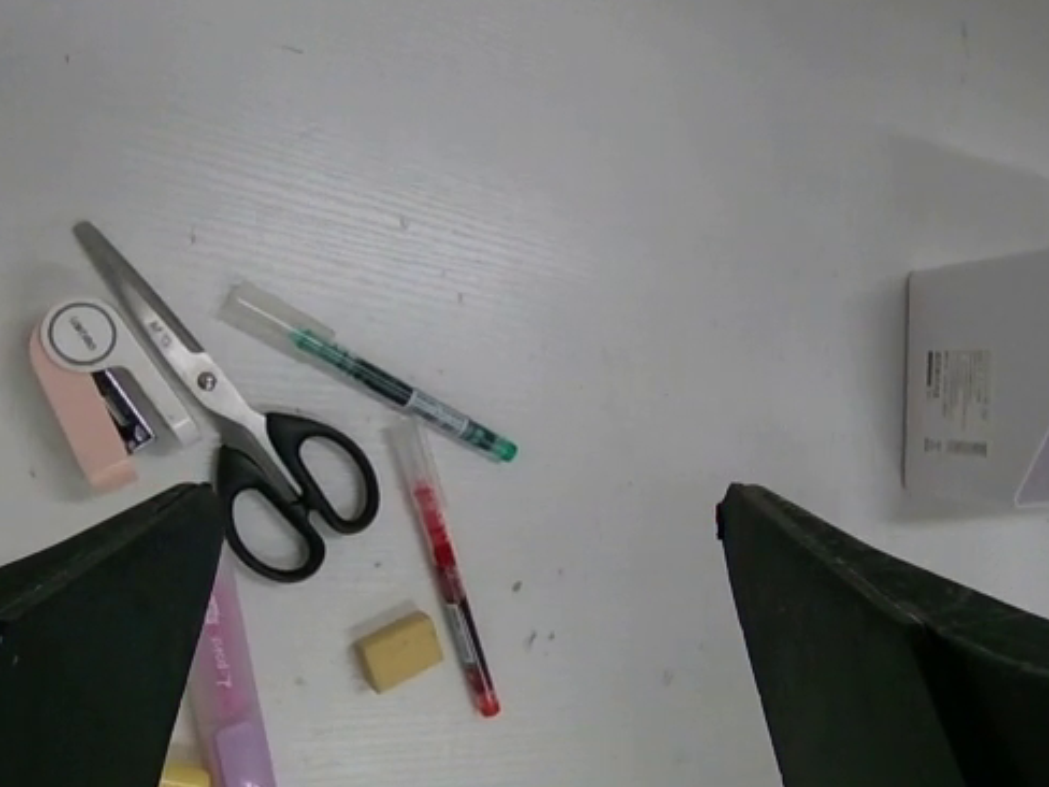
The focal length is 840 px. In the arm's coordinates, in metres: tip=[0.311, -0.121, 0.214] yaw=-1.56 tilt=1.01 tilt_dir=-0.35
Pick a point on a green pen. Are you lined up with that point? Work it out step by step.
Green pen: at (265, 317)
Going straight down, the gripper lands at: (236, 463)
Error right in the picture ≈ 0.012 m
Error up in the picture ≈ 0.058 m
Picture right, in the arm's axes = (cos(yaw), sin(yaw)) = (cos(-1.56), sin(-1.56)) = (0.011, -1.000)
Picture up, in the arm's axes = (-sin(yaw), cos(yaw)) = (1.000, 0.011)
Move = error right × picture right + error up × picture up = 0.012 × (0.011, -1.000) + 0.058 × (1.000, 0.011) = (0.058, -0.011) m
Target = tip + move = (0.311, -0.121) + (0.058, -0.011) = (0.369, -0.132) m
Length of the move = √(0.058² + (-0.011)²) = 0.059 m
Lined up (within 0.02 m)? 0.059 ≥ 0.02, so no
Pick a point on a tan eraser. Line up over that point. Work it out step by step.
Tan eraser: at (403, 650)
Going straight down, the gripper lands at: (236, 463)
Error right in the picture ≈ 0.068 m
Error up in the picture ≈ -0.081 m
Picture right, in the arm's axes = (cos(yaw), sin(yaw)) = (cos(-1.56), sin(-1.56)) = (0.011, -1.000)
Picture up, in the arm's axes = (-sin(yaw), cos(yaw)) = (1.000, 0.011)
Move = error right × picture right + error up × picture up = 0.068 × (0.011, -1.000) + (-0.081) × (1.000, 0.011) = (-0.080, -0.069) m
Target = tip + move = (0.311, -0.121) + (-0.080, -0.069) = (0.231, -0.190) m
Length of the move = √((-0.080)² + (-0.069)²) = 0.106 m
Lined up before moving (within 0.02 m)? 0.106 ≥ 0.02, so no
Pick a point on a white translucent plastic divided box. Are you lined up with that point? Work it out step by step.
White translucent plastic divided box: at (1028, 345)
Going straight down, the gripper lands at: (236, 463)
Error right in the picture ≈ 0.413 m
Error up in the picture ≈ 0.058 m
Picture right, in the arm's axes = (cos(yaw), sin(yaw)) = (cos(-1.56), sin(-1.56)) = (0.011, -1.000)
Picture up, in the arm's axes = (-sin(yaw), cos(yaw)) = (1.000, 0.011)
Move = error right × picture right + error up × picture up = 0.413 × (0.011, -1.000) + 0.058 × (1.000, 0.011) = (0.063, -0.412) m
Target = tip + move = (0.311, -0.121) + (0.063, -0.412) = (0.374, -0.533) m
Length of the move = √(0.063² + (-0.412)²) = 0.417 m
Lined up (within 0.02 m)? 0.417 ≥ 0.02, so no
